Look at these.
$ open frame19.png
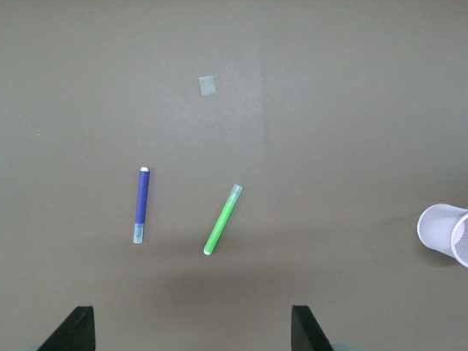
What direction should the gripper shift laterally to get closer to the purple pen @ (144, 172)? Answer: left
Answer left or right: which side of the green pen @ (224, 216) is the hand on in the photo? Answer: left
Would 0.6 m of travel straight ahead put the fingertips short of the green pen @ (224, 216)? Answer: no
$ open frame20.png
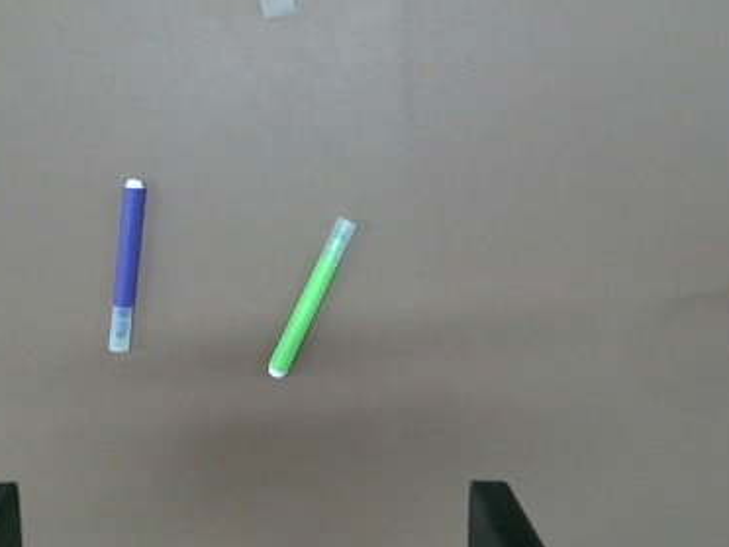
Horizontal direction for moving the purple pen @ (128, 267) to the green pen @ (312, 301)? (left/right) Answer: right
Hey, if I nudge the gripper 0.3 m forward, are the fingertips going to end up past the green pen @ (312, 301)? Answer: no
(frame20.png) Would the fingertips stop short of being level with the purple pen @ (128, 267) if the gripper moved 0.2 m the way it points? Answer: yes
